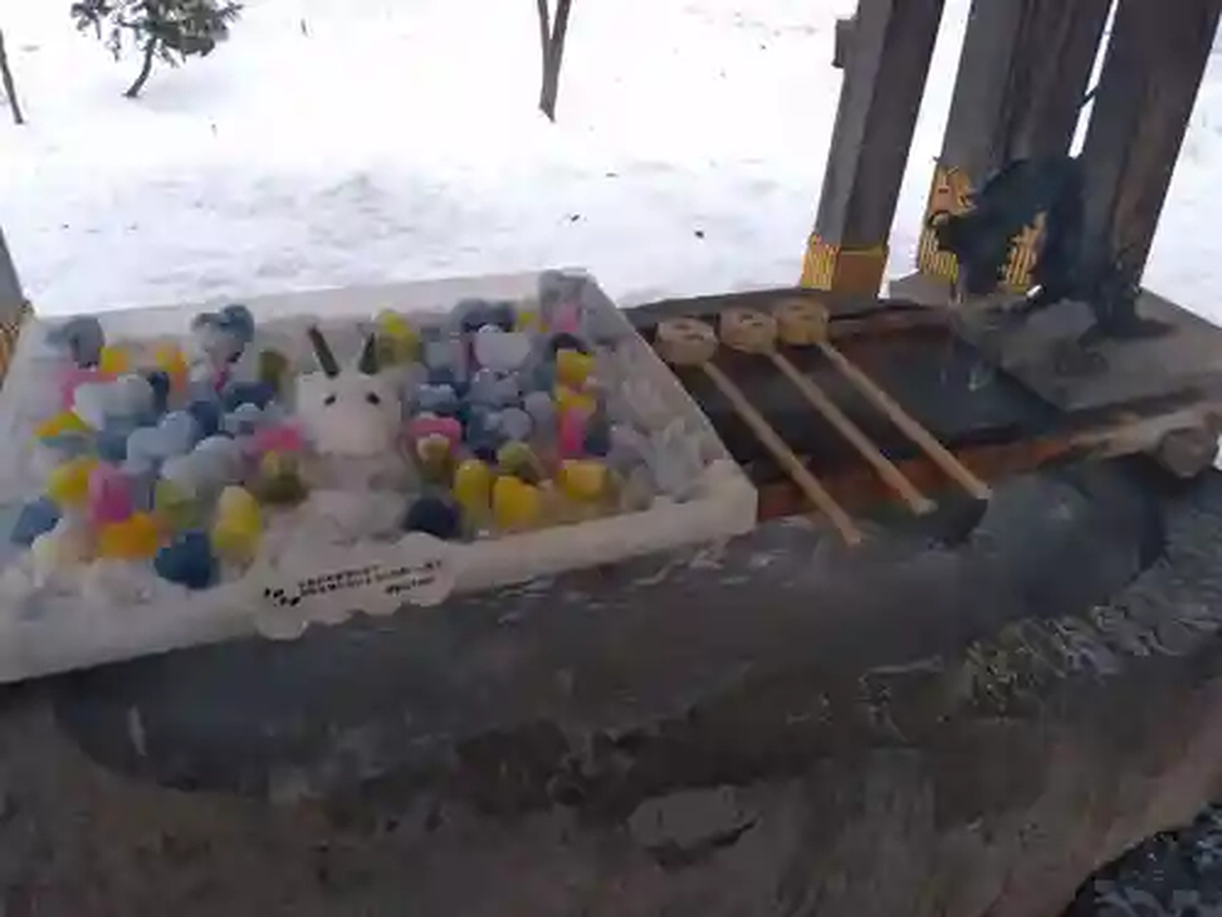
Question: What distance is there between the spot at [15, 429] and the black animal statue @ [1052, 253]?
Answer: 1.81 metres

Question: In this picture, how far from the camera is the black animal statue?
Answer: 3.34 metres

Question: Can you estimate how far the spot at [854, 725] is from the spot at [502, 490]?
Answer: 0.61 metres

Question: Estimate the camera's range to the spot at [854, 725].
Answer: 2.65 metres

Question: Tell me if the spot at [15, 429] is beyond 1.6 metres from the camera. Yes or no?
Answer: yes

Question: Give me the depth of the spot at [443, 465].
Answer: 2.73 metres

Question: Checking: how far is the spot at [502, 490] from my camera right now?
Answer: 2.65 metres

